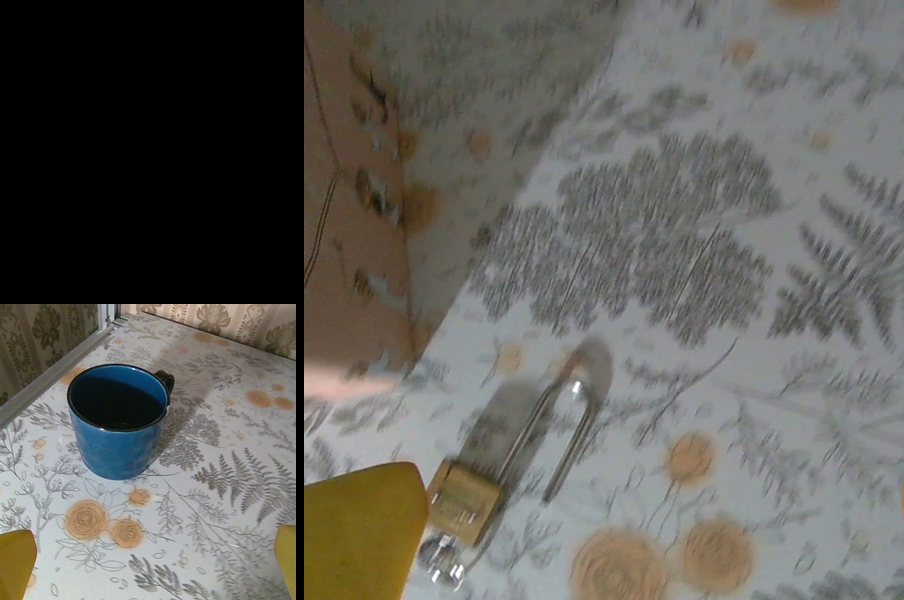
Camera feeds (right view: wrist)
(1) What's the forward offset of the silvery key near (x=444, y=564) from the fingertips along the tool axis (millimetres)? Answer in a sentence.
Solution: The remaining forward travel before the fingers are even with the silvery key near (x=444, y=564) is 69 mm.
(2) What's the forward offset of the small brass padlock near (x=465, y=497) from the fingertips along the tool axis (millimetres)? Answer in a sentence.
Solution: The remaining forward travel before the fingers are even with the small brass padlock near (x=465, y=497) is 80 mm.
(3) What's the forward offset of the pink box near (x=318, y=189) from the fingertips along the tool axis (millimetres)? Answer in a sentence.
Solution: The remaining forward travel before the fingers are even with the pink box near (x=318, y=189) is 121 mm.
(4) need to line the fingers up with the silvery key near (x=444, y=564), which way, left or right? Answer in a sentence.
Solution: For alignment with the silvery key near (x=444, y=564), the direction of travel is left.
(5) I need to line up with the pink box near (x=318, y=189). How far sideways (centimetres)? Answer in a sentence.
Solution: Laterally, the pink box near (x=318, y=189) lies away from the gripper tips by 13.3 cm left.
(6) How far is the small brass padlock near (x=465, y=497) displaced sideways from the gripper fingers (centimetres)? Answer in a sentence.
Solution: The off-center distance of the small brass padlock near (x=465, y=497) from the gripper centerline is 8.1 cm left.
